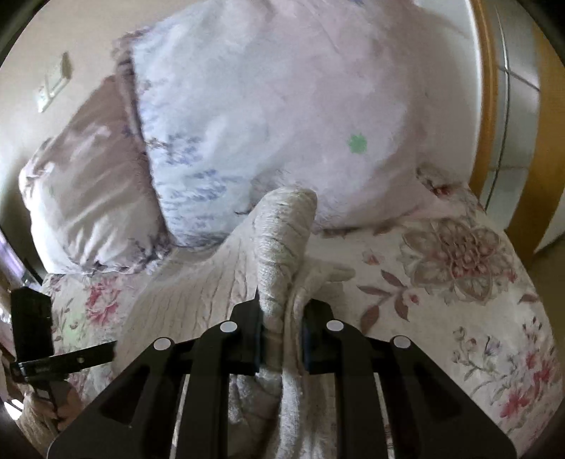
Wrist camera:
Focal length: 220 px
### Please estimate how far the surface at x=144, y=229 lies from the surface at x=444, y=132. [mm] Leave out the unit.
599

### Would you say the surface at x=371, y=240 or the surface at x=291, y=160 is farther from the camera?
surface at x=371, y=240

### Find the depth of the surface at x=163, y=169. [mm] Leave out the unit.
275

### The surface at x=177, y=193 is how far from the camera, in mm? Leave out the unit.
289

### What's the camera's distance to the surface at x=444, y=132, in mm? Leave out the unit.
317

